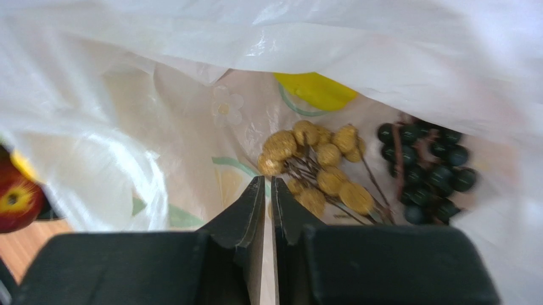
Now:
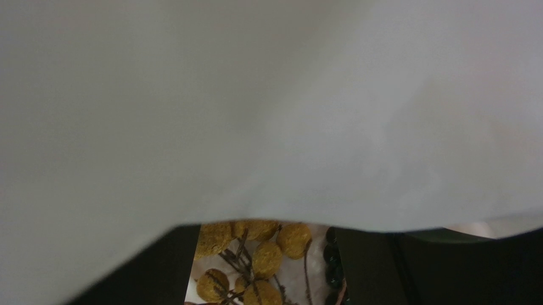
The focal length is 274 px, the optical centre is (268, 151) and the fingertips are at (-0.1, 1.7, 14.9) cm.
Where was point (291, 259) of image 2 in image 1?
[351, 162]
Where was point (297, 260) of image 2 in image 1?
[357, 163]
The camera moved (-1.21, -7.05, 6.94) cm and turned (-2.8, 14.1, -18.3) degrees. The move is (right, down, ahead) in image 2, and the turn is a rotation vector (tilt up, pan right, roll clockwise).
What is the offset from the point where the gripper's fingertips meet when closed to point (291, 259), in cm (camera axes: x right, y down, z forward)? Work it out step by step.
In image 1: (351, 162)
Lens distortion: small
Corrected for the turn = (351, 162) rotated by (2.8, -14.1, 18.3) degrees = (277, 163)
Parallax in y = 163 - 259 = -96 px
Pixels from centre = 163 - 151 = 12 px
Depth = (focal length · move down - pixels from centre · move ahead) / parallax = (274 · (-7.05) - 12 · 6.94) / (-96) = (-1931.7 - 83.28) / (-96) = -2014.98 / (-96) = 21.0 cm
Right of the camera = (x - centre x) · depth / focal length = (291 - 268) · 21.0 / 274 = 1.8 cm
Down from the camera = (y - centre y) · depth / focal length = (259 - 151) · 21.0 / 274 = 8.3 cm
Offset = (right, down, depth) - fingertips = (1.8, 8.3, 21.0) - (-0.1, 1.7, 14.9) = (1.9, 6.6, 6.1) cm
Is that point where the fingertips would close? no
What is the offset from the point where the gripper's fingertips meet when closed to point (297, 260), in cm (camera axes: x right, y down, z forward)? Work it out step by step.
In image 1: (357, 163)
Lens distortion: small
Corrected for the turn = (357, 163) rotated by (2.8, -14.1, 18.3) degrees = (282, 165)
Parallax in y = 165 - 260 = -95 px
Pixels from centre = 165 - 151 = 14 px
Depth = (focal length · move down - pixels from centre · move ahead) / parallax = (274 · (-7.05) - 14 · 6.94) / (-95) = (-1931.7 - 97.16) / (-95) = -2028.86 / (-95) = 21.4 cm
Right of the camera = (x - centre x) · depth / focal length = (297 - 268) · 21.4 / 274 = 2.3 cm
Down from the camera = (y - centre y) · depth / focal length = (260 - 151) · 21.4 / 274 = 8.5 cm
Offset = (right, down, depth) - fingertips = (2.3, 8.5, 21.4) - (-0.1, 1.7, 14.9) = (2.4, 6.8, 6.5) cm
Is that point where the fingertips would close? no
